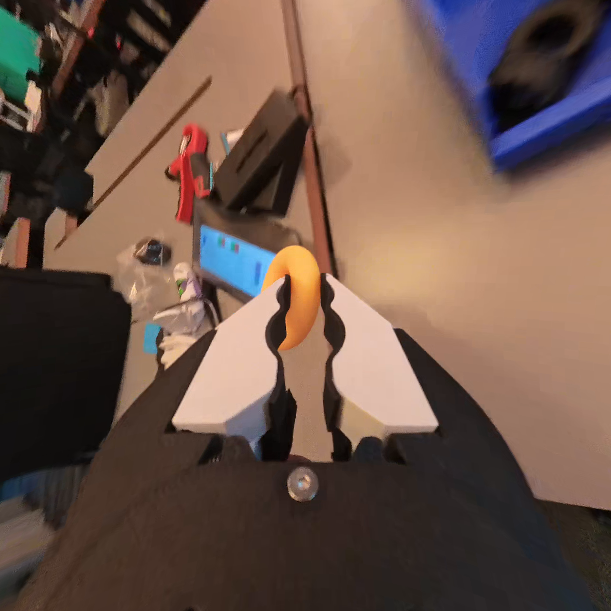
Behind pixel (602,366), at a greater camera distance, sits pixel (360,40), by 13.1 cm.
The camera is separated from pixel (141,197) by 54.8 cm.
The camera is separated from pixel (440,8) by 26.0 cm.
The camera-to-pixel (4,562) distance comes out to 251.3 cm.
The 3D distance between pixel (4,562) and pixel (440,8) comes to 475.3 cm.
